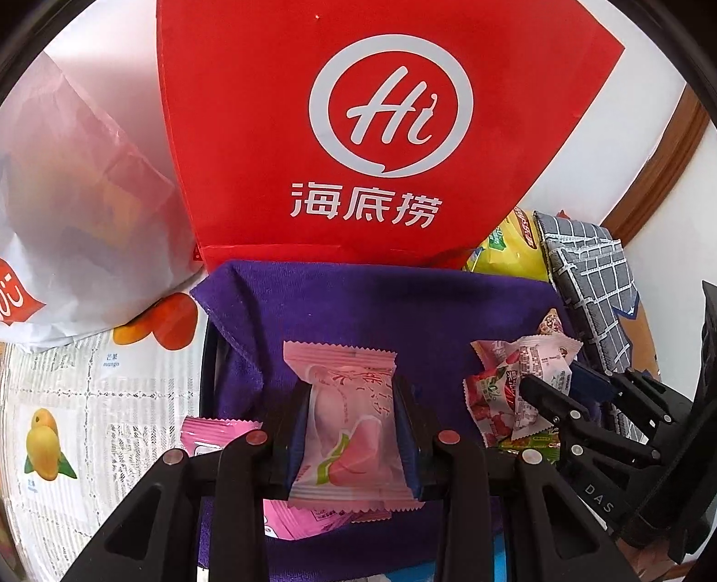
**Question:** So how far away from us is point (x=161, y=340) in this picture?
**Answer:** 175 mm

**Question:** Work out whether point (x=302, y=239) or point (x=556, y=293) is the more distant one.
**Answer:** Point (x=556, y=293)

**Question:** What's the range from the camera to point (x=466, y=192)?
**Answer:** 167 mm

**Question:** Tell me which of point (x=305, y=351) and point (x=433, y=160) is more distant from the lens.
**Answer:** Point (x=433, y=160)

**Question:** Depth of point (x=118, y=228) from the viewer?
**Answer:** 123 mm

